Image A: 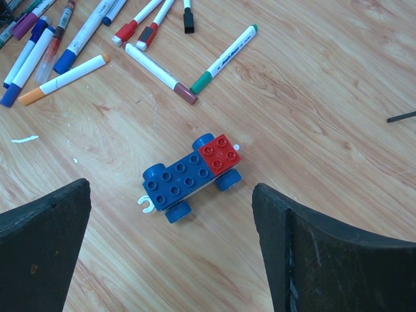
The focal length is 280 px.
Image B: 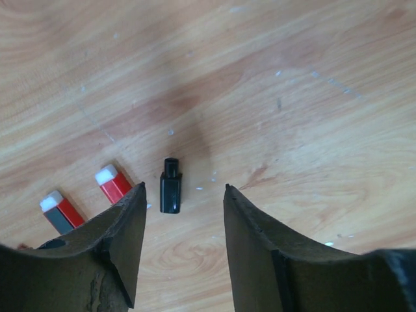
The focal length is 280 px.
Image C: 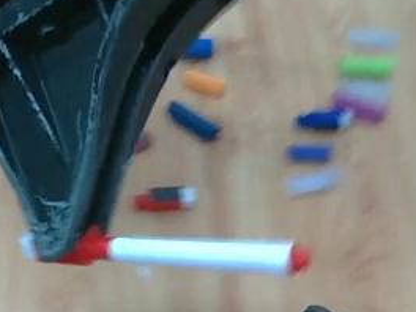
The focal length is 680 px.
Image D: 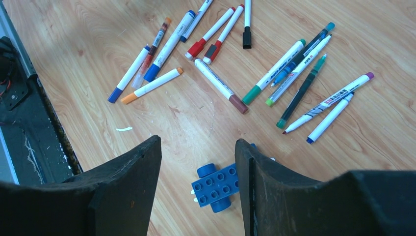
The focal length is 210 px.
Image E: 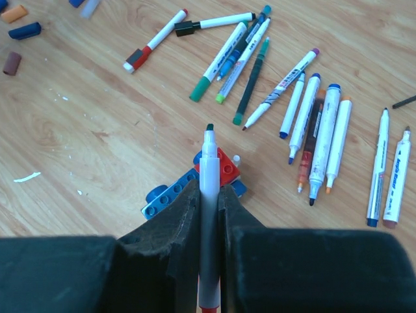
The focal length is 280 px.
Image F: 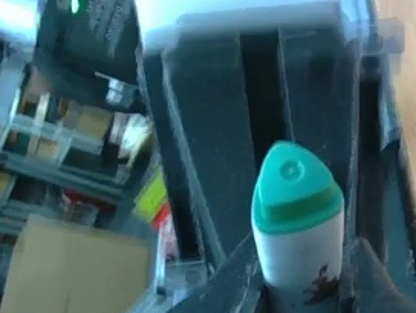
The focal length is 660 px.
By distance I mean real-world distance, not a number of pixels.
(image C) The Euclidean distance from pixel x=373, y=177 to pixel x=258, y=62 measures 12.8cm.
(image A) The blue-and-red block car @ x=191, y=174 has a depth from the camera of 27.0cm.
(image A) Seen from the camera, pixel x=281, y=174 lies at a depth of 32.3cm.
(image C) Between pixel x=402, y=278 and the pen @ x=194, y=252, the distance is 28.3cm.
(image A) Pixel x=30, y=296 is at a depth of 8.6cm.
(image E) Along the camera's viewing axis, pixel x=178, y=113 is 33.7cm out.
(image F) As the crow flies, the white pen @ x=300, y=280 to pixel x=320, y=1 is 10.3cm.
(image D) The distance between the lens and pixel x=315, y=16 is 30.8cm.
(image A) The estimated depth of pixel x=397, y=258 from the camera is 5.2cm.
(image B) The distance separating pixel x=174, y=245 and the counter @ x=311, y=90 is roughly 13.2cm.
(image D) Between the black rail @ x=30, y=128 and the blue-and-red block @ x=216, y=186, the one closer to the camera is the blue-and-red block.
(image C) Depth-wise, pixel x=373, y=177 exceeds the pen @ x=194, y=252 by 28.7cm.
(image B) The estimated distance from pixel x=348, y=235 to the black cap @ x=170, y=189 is 12.3cm.
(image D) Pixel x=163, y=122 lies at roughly 34.9cm from the camera.
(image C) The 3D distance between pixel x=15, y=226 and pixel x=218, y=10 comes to 23.7cm.
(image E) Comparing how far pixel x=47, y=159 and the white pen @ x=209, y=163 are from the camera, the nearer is the white pen @ x=209, y=163.
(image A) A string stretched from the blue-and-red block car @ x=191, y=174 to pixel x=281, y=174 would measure 11.1cm.
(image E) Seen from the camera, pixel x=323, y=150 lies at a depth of 28.8cm.
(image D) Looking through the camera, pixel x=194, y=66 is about 35.2cm away.
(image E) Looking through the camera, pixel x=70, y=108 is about 35.9cm away.
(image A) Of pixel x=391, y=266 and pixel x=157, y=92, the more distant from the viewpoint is pixel x=157, y=92.
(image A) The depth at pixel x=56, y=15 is 36.6cm.
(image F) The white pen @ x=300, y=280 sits 11.0cm from the camera.
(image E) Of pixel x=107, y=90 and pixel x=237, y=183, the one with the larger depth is pixel x=107, y=90.
